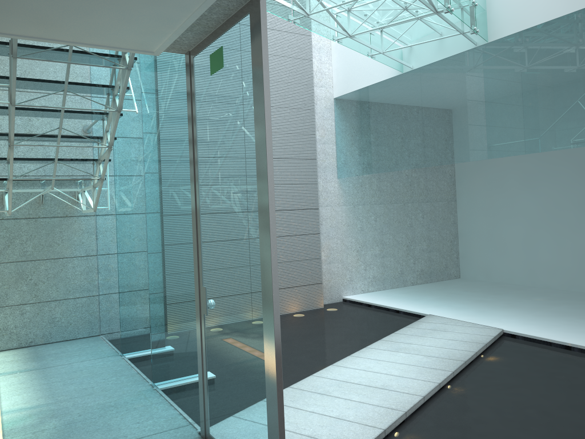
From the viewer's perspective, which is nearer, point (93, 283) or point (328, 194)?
point (93, 283)

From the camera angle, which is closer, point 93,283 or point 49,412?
point 49,412

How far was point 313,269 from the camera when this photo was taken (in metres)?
6.27

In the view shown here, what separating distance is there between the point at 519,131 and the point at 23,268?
4.71 m

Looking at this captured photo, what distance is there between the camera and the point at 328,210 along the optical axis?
6654mm

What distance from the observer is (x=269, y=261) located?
1.98m

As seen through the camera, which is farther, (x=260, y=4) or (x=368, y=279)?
(x=368, y=279)

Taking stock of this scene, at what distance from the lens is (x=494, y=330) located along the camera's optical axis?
463 cm

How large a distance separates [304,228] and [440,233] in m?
2.60

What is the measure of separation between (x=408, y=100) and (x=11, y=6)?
4371 mm

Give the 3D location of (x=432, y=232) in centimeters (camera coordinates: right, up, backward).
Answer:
(211, -47, -764)

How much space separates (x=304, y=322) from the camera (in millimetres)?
5554

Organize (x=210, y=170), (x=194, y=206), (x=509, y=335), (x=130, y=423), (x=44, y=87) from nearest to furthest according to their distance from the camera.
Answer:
(x=210, y=170) → (x=194, y=206) → (x=130, y=423) → (x=44, y=87) → (x=509, y=335)

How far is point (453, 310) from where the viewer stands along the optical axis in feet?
18.3

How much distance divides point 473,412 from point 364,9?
3.30 meters

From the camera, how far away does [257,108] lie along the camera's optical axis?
203cm

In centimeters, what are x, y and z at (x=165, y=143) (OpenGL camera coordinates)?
(-77, 36, -309)

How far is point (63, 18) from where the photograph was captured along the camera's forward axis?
2.06 metres

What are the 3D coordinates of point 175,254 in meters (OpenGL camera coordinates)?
(-0.70, -0.31, -3.00)

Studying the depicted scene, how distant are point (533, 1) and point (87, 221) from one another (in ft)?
15.1

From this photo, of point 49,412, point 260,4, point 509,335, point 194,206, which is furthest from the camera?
point 509,335

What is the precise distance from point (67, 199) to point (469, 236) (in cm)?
567

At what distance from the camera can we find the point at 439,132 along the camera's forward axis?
5226 millimetres
